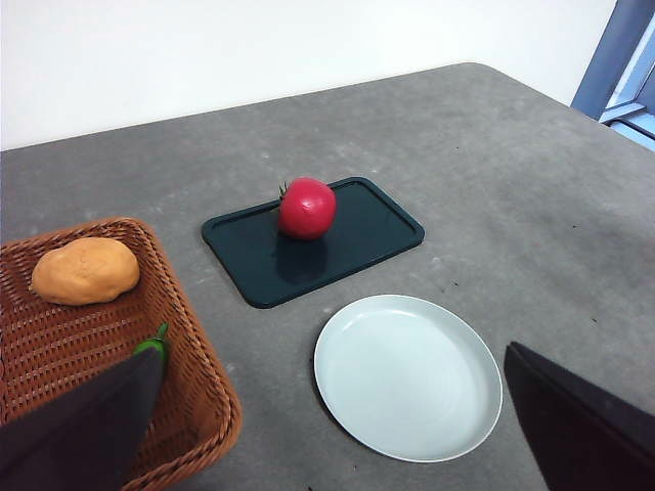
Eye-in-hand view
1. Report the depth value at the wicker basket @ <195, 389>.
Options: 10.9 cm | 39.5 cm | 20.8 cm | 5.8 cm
39.5 cm
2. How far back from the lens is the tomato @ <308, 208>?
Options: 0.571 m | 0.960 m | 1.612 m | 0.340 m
0.571 m
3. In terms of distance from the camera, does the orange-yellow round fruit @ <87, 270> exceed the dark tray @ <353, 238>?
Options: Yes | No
No
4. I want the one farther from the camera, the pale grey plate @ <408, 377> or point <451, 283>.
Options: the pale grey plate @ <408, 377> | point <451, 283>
point <451, 283>
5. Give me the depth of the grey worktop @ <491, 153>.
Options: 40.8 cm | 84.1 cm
84.1 cm
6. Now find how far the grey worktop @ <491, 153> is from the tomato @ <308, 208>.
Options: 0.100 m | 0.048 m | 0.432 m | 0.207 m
0.432 m
